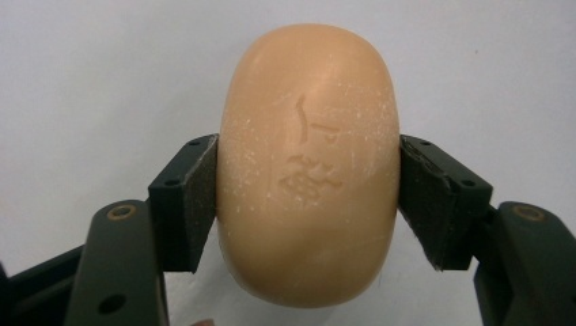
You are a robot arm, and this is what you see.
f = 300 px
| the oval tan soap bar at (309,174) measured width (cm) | 5.5 |
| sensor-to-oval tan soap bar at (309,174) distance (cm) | 8.0 |
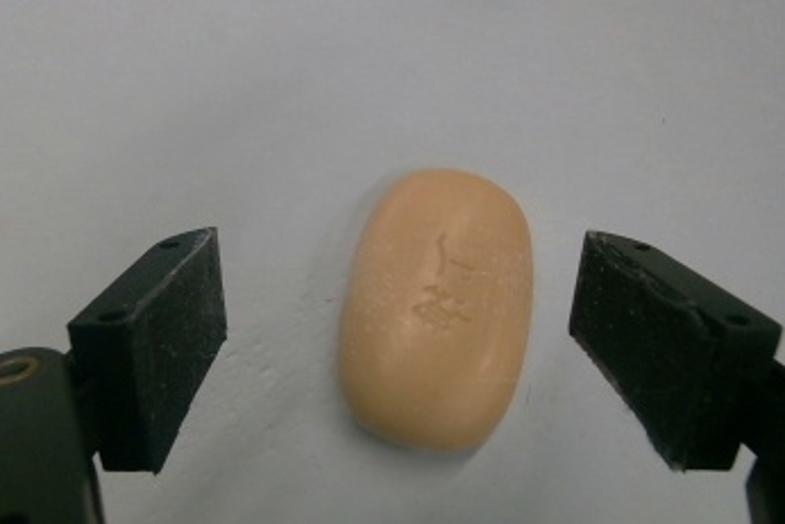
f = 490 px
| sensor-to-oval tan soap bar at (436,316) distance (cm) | 14.2 |
